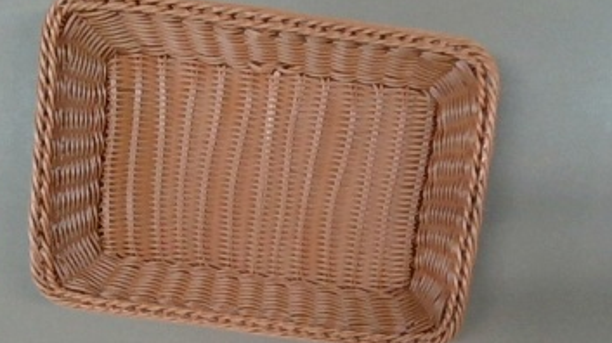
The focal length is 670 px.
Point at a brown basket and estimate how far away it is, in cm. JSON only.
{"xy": [252, 170], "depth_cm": 57.3}
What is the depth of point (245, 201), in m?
0.58
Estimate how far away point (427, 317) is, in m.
0.55
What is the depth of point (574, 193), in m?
0.58
